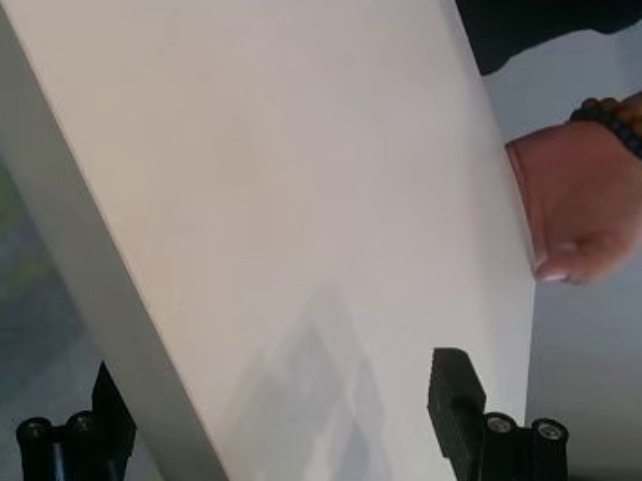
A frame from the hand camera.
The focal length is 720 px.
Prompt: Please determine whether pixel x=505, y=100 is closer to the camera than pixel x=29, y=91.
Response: nope

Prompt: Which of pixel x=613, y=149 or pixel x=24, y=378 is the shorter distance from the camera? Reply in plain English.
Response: It looks like pixel x=613, y=149 is nearer.

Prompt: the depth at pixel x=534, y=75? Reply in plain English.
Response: Pixel x=534, y=75 sits about 1.32m away.

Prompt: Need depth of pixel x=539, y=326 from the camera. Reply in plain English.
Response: Its depth is about 1.48m.

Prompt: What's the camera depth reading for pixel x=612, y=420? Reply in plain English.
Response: The camera is 1.52m from pixel x=612, y=420.

